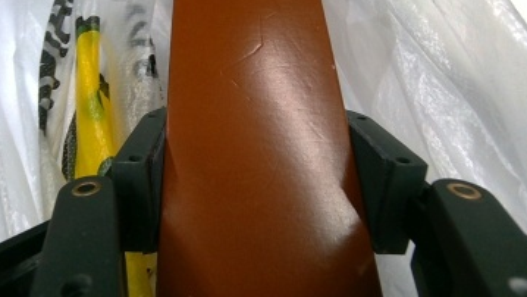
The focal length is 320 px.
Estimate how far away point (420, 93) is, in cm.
15.7
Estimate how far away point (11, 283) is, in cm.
6.3
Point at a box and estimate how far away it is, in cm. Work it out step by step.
Location: (256, 91)
Edges: (168, 120), (345, 120)
Apparent size = 345 − 168 = 177 px
True size ≈ 4.9 cm
Distance from the camera = focal length × true size / apparent size = 320 × 4.9 / 177 = 8.9 cm
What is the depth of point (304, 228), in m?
0.076
